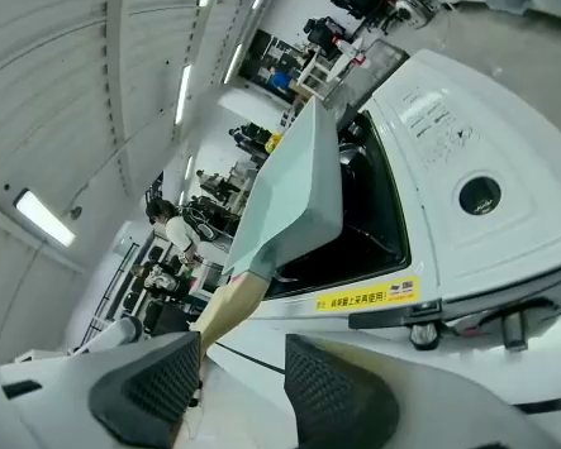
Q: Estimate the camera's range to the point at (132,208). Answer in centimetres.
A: About 340.8 centimetres
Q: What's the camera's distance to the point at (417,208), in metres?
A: About 0.112 metres
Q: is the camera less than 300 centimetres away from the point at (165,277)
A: Yes
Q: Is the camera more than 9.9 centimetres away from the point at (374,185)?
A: Yes
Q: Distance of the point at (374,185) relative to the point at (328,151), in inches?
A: About 1.8 inches
